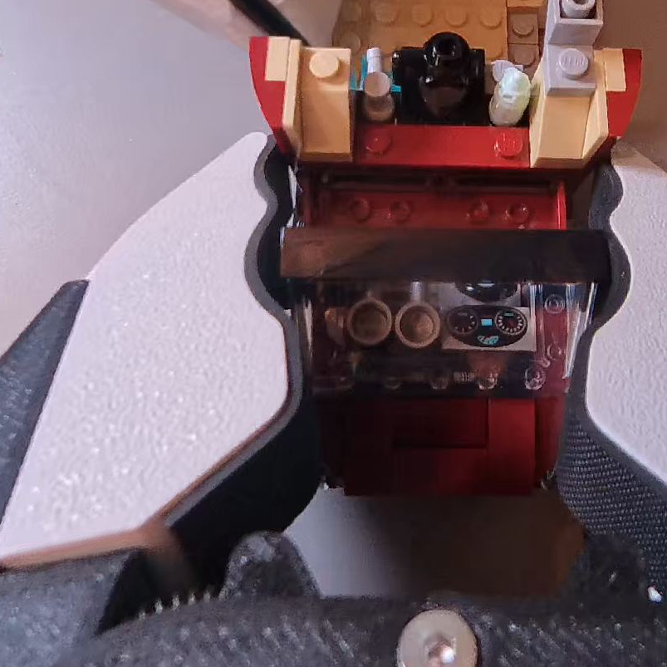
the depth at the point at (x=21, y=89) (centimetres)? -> 17.0 cm
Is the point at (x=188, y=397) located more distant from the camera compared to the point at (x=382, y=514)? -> No
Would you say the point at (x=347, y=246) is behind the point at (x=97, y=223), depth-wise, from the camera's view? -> No
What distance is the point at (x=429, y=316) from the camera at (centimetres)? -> 11.4 cm
